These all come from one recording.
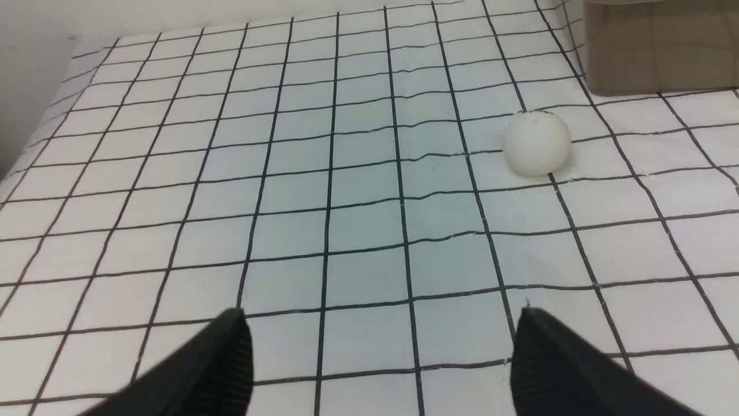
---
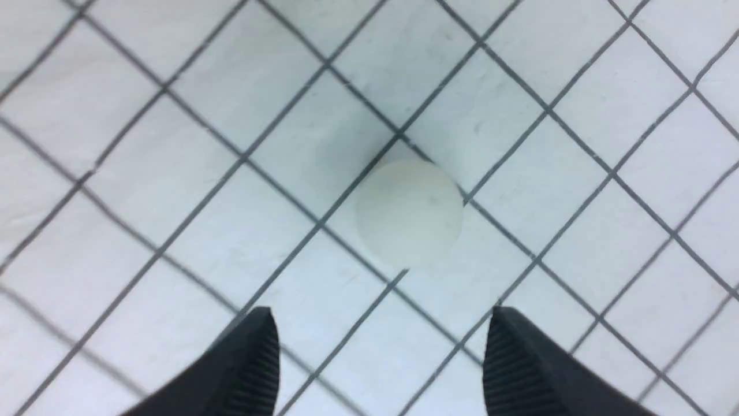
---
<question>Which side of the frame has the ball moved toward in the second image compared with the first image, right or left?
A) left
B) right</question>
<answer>A)</answer>
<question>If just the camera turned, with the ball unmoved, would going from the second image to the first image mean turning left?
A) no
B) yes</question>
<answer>B)</answer>
